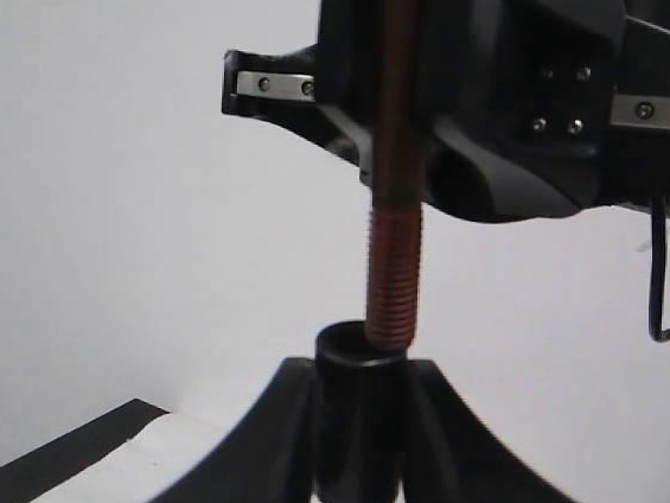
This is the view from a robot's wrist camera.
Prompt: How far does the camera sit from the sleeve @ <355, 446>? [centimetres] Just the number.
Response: 10.5

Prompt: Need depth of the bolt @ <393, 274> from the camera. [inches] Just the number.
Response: 4.0

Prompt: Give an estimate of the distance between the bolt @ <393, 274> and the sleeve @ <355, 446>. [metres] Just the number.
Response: 0.032

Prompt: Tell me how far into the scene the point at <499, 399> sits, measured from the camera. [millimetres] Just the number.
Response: 653

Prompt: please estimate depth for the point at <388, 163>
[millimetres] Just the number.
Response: 96

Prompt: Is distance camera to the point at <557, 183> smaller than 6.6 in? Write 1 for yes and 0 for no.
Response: 1

